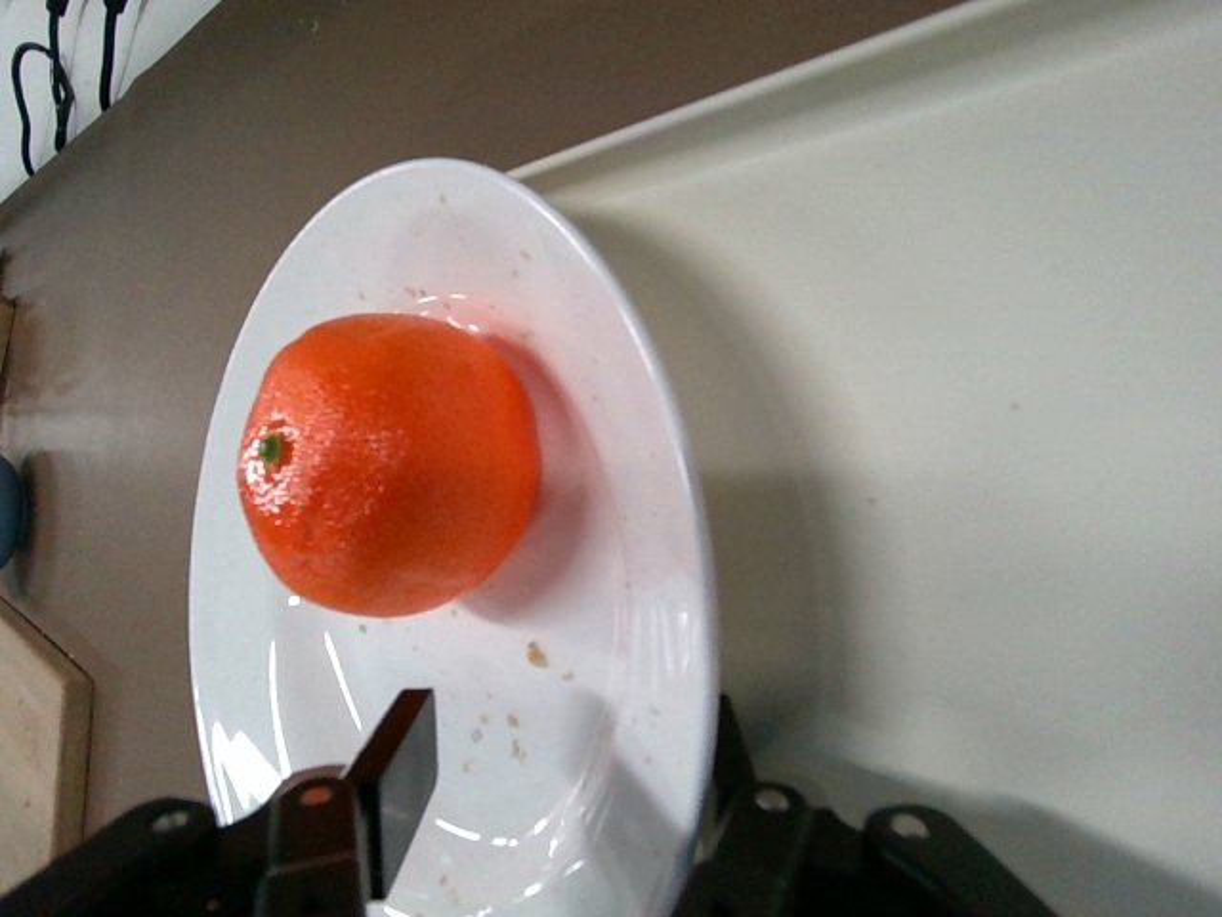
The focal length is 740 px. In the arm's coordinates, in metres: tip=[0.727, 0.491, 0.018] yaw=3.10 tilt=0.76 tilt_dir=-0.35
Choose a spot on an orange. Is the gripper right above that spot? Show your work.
Orange: at (388, 459)
Going straight down, the gripper lands at: (607, 718)
Offset right in the picture ≈ -0.017 m
Offset up in the picture ≈ 0.059 m
Picture right, in the arm's axes = (cos(yaw), sin(yaw)) = (cos(3.10), sin(3.10)) = (-0.999, 0.042)
Picture up, in the arm's axes = (-sin(yaw), cos(yaw)) = (-0.042, -0.999)
Move = offset right · picture right + offset up · picture up = -0.017 · (-0.999, 0.042) + 0.059 · (-0.042, -0.999) = (0.015, -0.060) m
Goal = tip + move = (0.727, 0.491) + (0.015, -0.060) = (0.742, 0.431) m
Length of the move = √(0.015² + (-0.060)²) = 0.062 m
Lined up (within 0.02 m)? 0.062 ≥ 0.02, so no
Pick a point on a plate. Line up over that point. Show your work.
Plate: at (569, 673)
Going straight down, the gripper lands at: (607, 718)
Offset right in the picture ≈ -0.013 m
Offset up in the picture ≈ 0.008 m
Picture right, in the arm's axes = (cos(yaw), sin(yaw)) = (cos(3.10), sin(3.10)) = (-0.999, 0.042)
Picture up, in the arm's axes = (-sin(yaw), cos(yaw)) = (-0.042, -0.999)
Move = offset right · picture right + offset up · picture up = -0.013 · (-0.999, 0.042) + 0.008 · (-0.042, -0.999) = (0.013, -0.009) m
Goal = tip + move = (0.727, 0.491) + (0.013, -0.009) = (0.740, 0.482) m
Length of the move = √(0.013² + (-0.009)²) = 0.016 m
Lined up before the move (within 0.02 m)? 0.016 < 0.02, so yes
